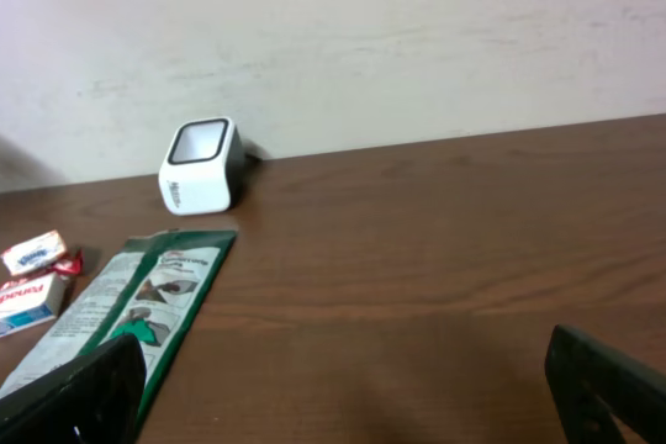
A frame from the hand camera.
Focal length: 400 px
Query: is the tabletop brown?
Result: Yes, it's a brown wood-look surface.
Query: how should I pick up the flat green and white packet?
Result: Pinch an edge gently and lift slowly.
Query: Check the distance from my fingertips to the packet located at column 131, row 307. (in metres) Round it. Answer in a sentence.
Result: Right now, the packet located at column 131, row 307 is 0.32m from the gripper tips.
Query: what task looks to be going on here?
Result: It looks like a tabletop pick-up task with small items, though nothing is gripped yet.
Query: Which direction, left or right, aligns the end effector with the spot located at column 201, row 165? Answer in a sentence.
Result: For alignment with the spot located at column 201, row 165, the direction of travel is left.
